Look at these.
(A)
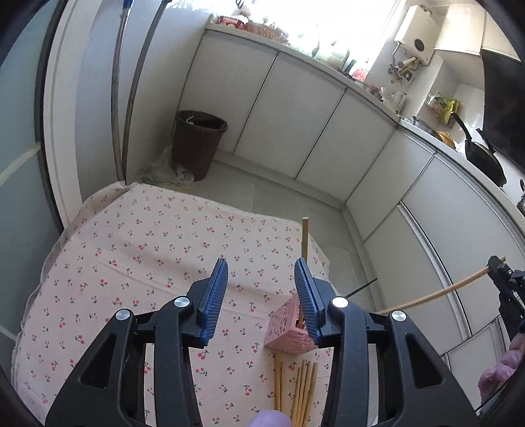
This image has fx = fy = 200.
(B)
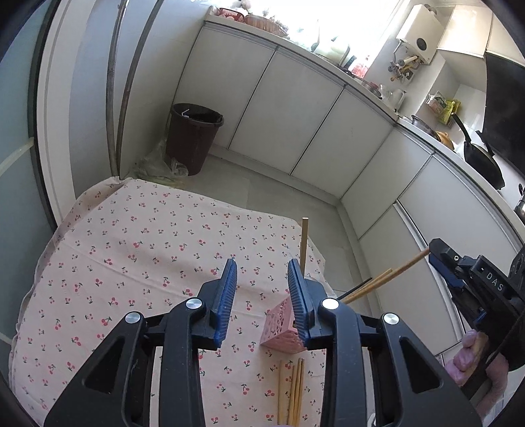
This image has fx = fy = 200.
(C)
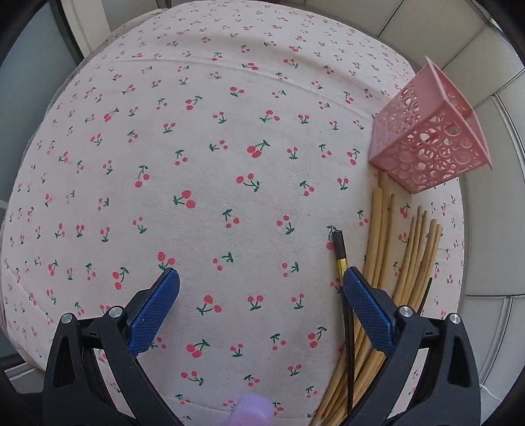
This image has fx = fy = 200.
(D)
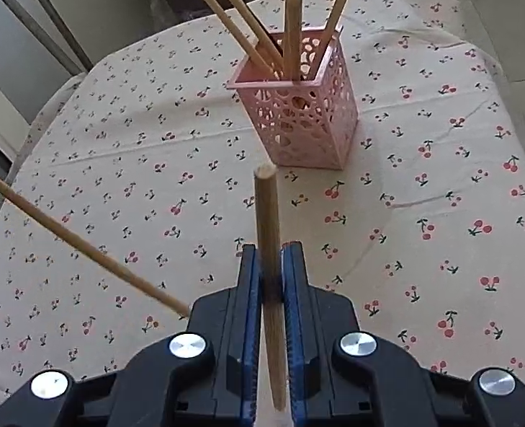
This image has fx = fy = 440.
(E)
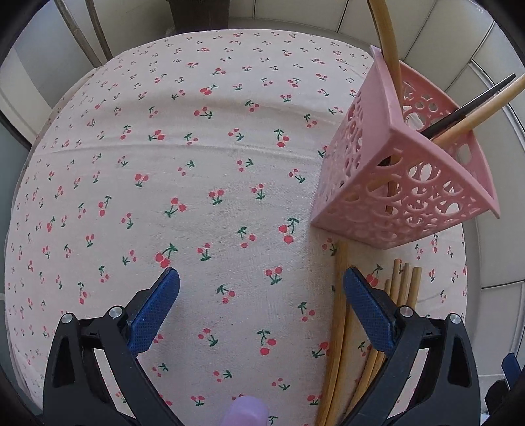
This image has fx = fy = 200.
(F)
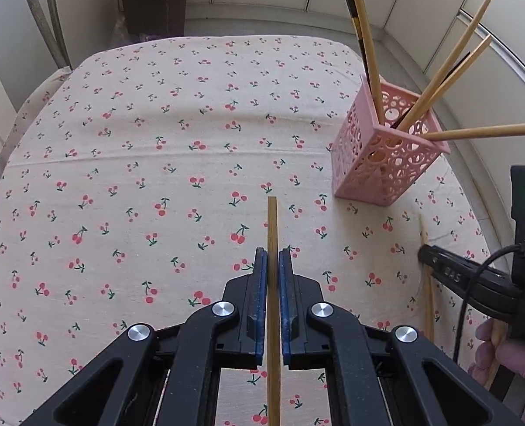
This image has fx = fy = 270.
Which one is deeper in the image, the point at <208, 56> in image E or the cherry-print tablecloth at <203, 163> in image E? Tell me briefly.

Farther: the point at <208, 56> in image E

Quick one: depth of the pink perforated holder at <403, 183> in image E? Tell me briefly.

Approximately 63 mm.

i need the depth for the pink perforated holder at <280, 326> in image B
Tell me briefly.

Close to 265 mm.

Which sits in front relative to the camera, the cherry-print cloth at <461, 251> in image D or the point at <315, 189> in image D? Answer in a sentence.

It's the cherry-print cloth at <461, 251> in image D.

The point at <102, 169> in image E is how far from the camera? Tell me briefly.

142 mm from the camera.

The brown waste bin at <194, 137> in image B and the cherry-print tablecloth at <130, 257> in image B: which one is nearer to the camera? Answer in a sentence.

The cherry-print tablecloth is closer to the camera.

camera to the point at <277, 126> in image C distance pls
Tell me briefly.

Roughly 159 mm.

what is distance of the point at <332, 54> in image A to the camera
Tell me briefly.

About 1047 mm.

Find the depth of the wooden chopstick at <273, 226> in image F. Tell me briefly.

Somewhere near 137 mm.

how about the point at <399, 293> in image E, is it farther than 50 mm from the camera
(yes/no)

Yes

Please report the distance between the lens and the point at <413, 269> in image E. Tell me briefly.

Approximately 133 mm.

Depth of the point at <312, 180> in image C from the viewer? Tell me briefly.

Roughly 153 mm from the viewpoint.

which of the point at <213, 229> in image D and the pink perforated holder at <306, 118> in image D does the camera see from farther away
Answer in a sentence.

The point at <213, 229> in image D is the farther one.

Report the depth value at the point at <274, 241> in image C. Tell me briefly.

Estimated at 139 mm.

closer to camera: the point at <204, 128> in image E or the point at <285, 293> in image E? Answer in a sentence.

The closer one is the point at <285, 293> in image E.

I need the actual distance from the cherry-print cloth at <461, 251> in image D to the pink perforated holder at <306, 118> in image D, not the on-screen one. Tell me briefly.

About 157 mm.

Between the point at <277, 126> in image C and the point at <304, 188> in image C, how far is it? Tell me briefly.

approx 57 mm

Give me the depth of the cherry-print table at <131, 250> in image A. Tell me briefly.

Approximately 314 mm.

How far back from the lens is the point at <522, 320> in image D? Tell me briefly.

Estimated at 255 mm.

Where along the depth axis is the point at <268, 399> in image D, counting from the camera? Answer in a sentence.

I'd say 292 mm.

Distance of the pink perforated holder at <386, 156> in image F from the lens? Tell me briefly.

Somewhere near 200 mm.

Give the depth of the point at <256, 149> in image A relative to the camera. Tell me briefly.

Somewhere near 1125 mm.

